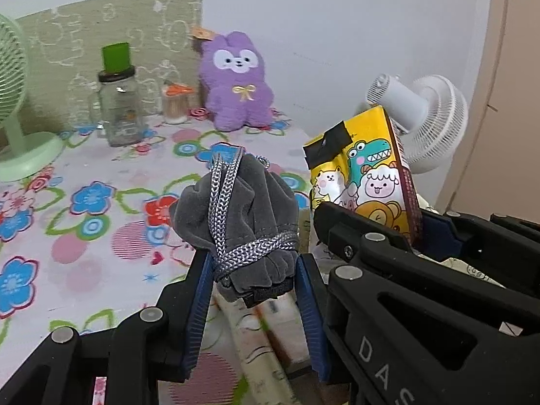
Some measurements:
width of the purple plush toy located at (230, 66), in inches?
5 in
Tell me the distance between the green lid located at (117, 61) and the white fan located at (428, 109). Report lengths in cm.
72 cm
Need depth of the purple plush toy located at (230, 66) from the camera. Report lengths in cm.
56 cm
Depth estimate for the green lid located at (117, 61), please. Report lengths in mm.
454 mm
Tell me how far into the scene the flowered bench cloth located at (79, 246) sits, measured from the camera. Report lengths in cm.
32 cm
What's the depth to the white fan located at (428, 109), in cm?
67 cm
